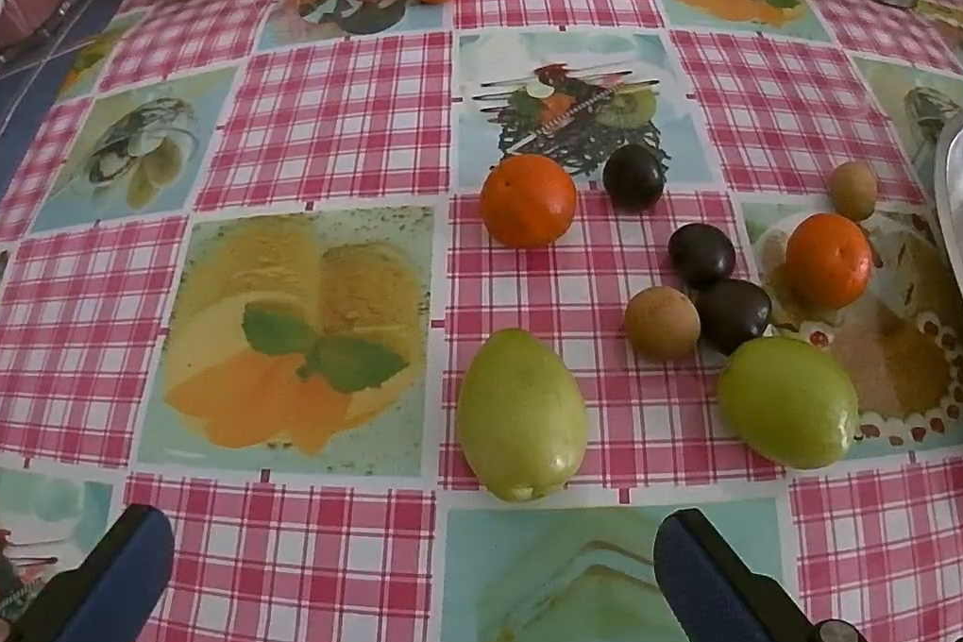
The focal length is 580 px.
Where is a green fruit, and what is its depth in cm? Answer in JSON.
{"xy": [521, 413], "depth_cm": 16.1}
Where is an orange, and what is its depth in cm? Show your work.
Position in the image: (527, 200)
Edges: (480, 201), (576, 201)
Span in pixels = 576 - 480 = 96 px
Actual span ≈ 3.6 cm
Distance = focal length × actual span / span in pixels = 580 × 3.6 / 96 = 21.8 cm
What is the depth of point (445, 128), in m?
0.262
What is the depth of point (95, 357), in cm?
23.7
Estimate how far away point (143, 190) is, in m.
0.279
